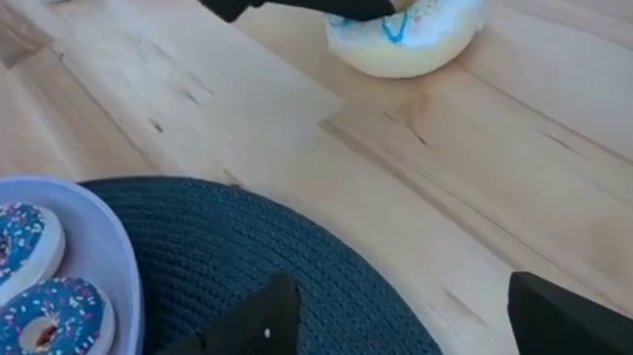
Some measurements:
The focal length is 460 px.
How far from the camera would you say point (554,265) is? Answer in a sentence.
The depth at point (554,265) is 16.3cm.

Is point (513,3) nearer the camera than point (206,334) is?
No

How much deeper does point (71,6) sit in the image than point (152,212)? Answer in a sentence.
From the camera, point (71,6) is more distant than point (152,212) by 16.5cm.

